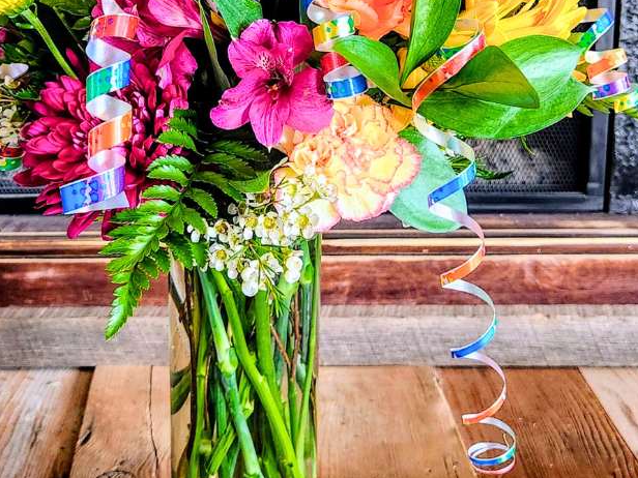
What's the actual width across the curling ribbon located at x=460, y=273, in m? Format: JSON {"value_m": 0.026}
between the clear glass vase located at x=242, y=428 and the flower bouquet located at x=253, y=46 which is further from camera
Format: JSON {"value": "clear glass vase"}
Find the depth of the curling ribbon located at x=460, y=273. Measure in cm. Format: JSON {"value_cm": 67.5}
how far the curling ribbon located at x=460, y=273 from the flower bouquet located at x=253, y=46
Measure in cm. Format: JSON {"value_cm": 17.8}
